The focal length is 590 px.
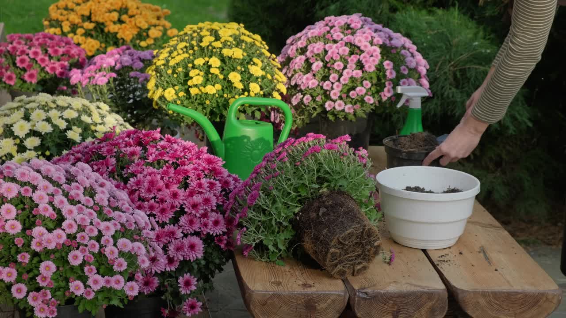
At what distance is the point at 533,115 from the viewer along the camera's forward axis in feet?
12.3

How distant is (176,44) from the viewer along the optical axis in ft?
8.57

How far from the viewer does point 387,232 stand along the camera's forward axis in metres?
1.77

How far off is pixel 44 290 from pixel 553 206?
366cm

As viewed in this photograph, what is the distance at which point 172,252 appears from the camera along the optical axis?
166 cm

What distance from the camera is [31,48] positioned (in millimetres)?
3354

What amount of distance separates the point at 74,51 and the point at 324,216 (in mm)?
2486

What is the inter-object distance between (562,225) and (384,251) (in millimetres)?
2922

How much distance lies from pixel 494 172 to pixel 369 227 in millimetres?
2694

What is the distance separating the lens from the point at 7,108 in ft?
7.66

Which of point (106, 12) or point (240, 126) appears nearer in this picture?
point (240, 126)

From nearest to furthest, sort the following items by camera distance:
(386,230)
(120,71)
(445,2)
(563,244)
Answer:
(386,230) < (563,244) < (120,71) < (445,2)

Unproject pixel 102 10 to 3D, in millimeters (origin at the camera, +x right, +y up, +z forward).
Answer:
(-1381, 1137, 4543)

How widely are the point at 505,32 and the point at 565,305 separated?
196 cm

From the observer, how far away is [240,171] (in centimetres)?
205

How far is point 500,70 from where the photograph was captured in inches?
68.2

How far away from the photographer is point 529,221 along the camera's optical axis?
160 inches

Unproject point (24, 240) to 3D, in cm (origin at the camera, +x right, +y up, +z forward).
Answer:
(-62, -20, 142)

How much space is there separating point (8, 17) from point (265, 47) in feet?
22.9

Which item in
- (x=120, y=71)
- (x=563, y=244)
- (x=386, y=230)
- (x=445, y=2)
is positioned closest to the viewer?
(x=386, y=230)

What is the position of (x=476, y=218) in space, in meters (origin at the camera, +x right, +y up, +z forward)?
(0.62, -0.19, 1.89)

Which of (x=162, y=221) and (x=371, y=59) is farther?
(x=371, y=59)
